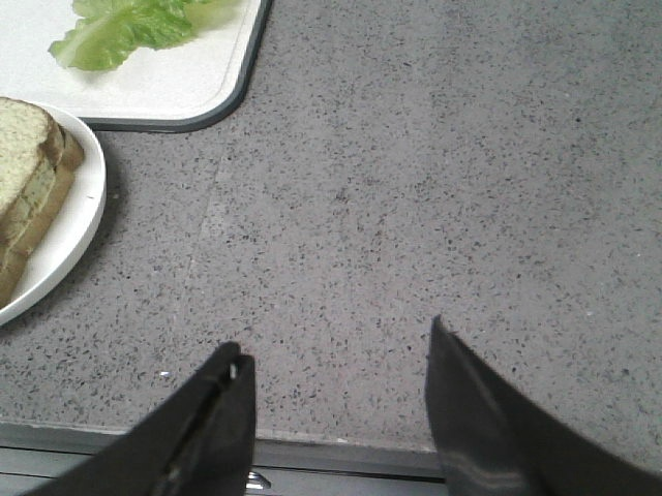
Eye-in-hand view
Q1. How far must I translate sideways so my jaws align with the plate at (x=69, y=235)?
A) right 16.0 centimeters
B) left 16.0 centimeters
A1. B

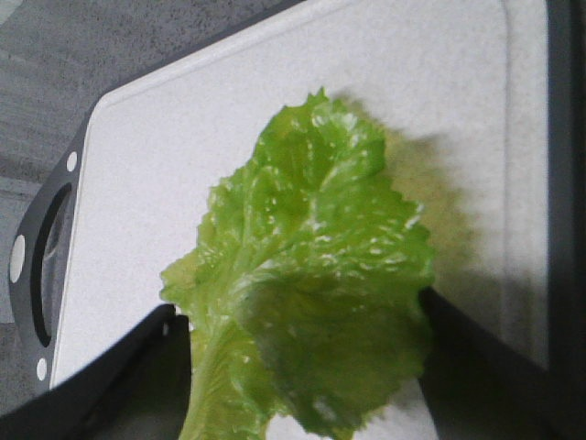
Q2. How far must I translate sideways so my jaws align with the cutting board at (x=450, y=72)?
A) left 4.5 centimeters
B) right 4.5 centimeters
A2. B

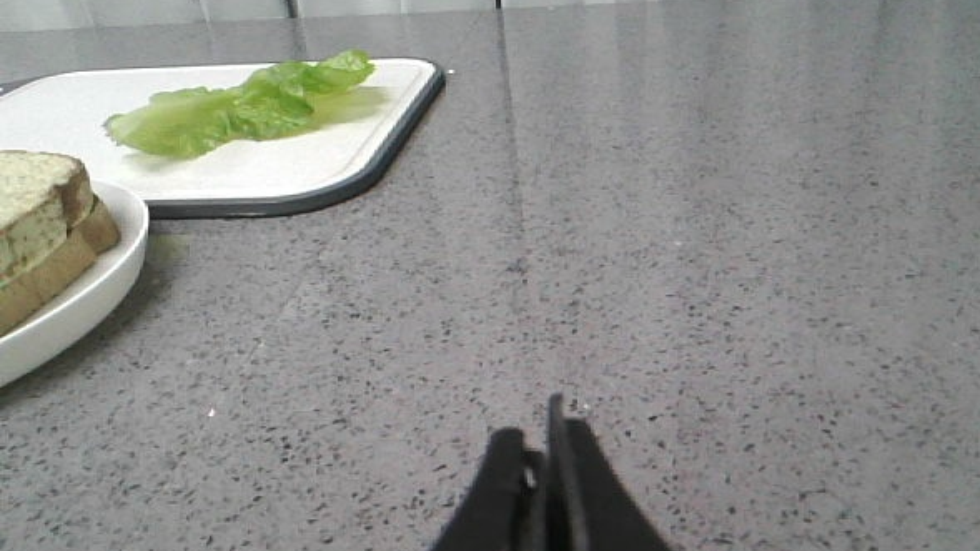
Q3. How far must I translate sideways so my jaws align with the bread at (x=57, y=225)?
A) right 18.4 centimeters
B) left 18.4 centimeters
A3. B

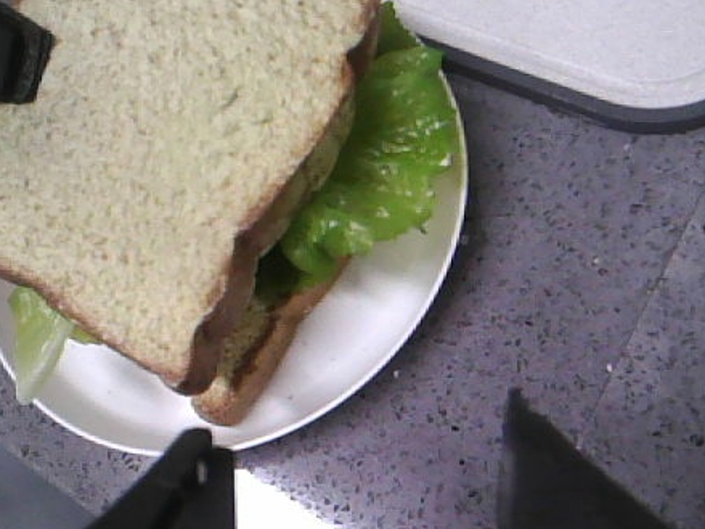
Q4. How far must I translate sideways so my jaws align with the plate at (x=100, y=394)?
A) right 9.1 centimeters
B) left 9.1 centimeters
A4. B

